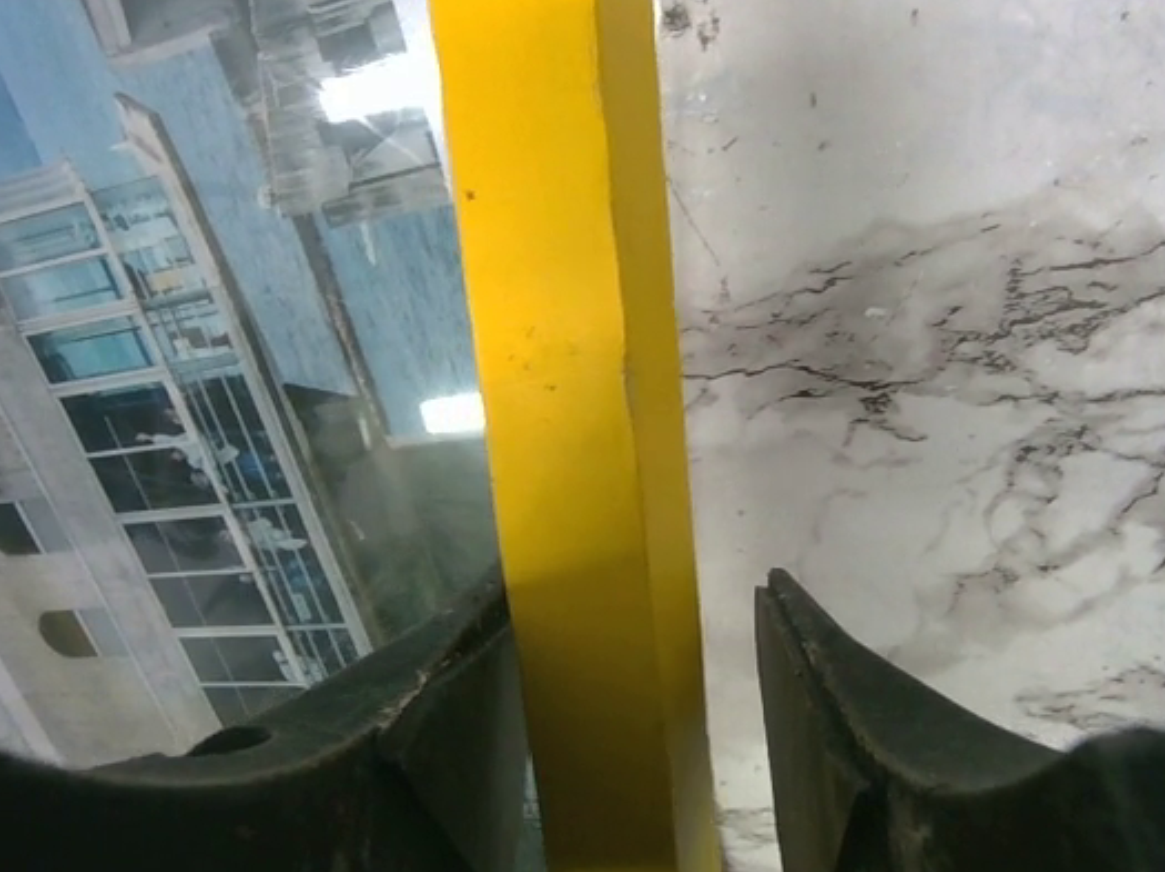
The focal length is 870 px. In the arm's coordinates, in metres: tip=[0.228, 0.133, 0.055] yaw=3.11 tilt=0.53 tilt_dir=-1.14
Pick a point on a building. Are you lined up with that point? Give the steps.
Building: pixel (165, 580)
Going straight down, the gripper lands at: (647, 588)
Offset right in the picture ≈ -0.151 m
Offset up in the picture ≈ -0.040 m
Picture right, in the arm's axes = (cos(yaw), sin(yaw)) = (cos(3.11), sin(3.11)) = (-1.000, 0.032)
Picture up, in the arm's axes = (-sin(yaw), cos(yaw)) = (-0.032, -1.000)
Move = offset right × picture right + offset up × picture up = -0.151 × (-1.000, 0.032) + (-0.040) × (-0.032, -1.000) = (0.152, 0.035) m
Goal = tip + move = (0.228, 0.133) + (0.152, 0.035) = (0.380, 0.168) m
Distance to move = √(0.152² + 0.035²) = 0.156 m
Lined up (within 0.02 m)? 0.156 ≥ 0.02, so no
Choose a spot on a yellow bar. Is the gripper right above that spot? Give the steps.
Yellow bar: pixel (544, 25)
Going straight down, the gripper lands at: (647, 588)
Offset right in the picture ≈ -0.003 m
Offset up in the picture ≈ 0.085 m
Picture right, in the arm's axes = (cos(yaw), sin(yaw)) = (cos(3.11), sin(3.11)) = (-1.000, 0.032)
Picture up, in the arm's axes = (-sin(yaw), cos(yaw)) = (-0.032, -1.000)
Move = offset right × picture right + offset up × picture up = -0.003 × (-1.000, 0.032) + 0.085 × (-0.032, -1.000) = (0.000, -0.085) m
Goal = tip + move = (0.228, 0.133) + (0.000, -0.085) = (0.228, 0.048) m
Distance to move = √(0.000² + (-0.085)²) = 0.085 m
Lined up (within 0.02 m)? 0.085 ≥ 0.02, so no
